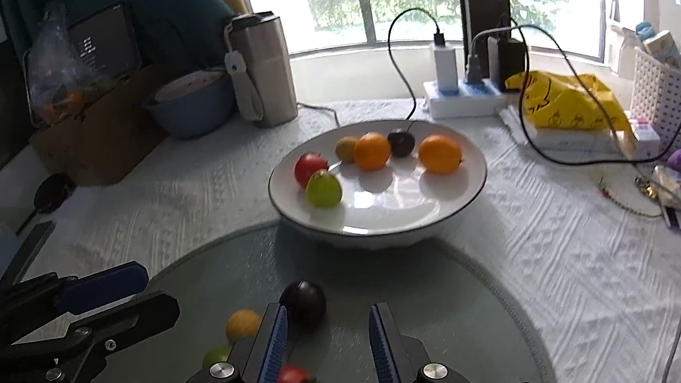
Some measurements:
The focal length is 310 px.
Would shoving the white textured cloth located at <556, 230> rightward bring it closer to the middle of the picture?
no
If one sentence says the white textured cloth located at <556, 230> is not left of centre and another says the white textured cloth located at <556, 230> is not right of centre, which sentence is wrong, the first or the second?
the second
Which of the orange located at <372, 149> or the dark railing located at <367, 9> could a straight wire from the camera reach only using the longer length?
the dark railing
